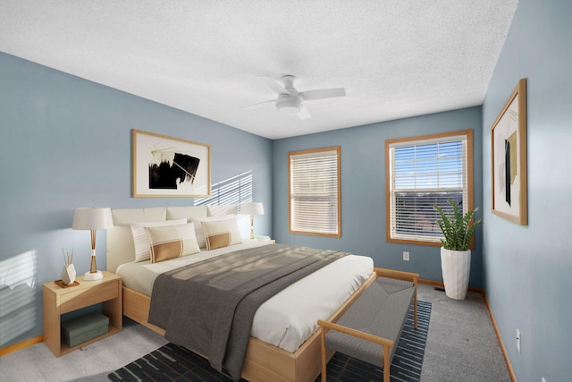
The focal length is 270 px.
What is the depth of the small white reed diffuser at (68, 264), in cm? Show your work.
Opposite edges: (72, 249), (70, 285)
True size ≈ 33.0 cm
Apparent size = √((72 − 70)² + (285 − 249)²) = 36 px
Depth = focal length × true size / apparent size = 270 × 33.0 / 36 = 247.5 cm
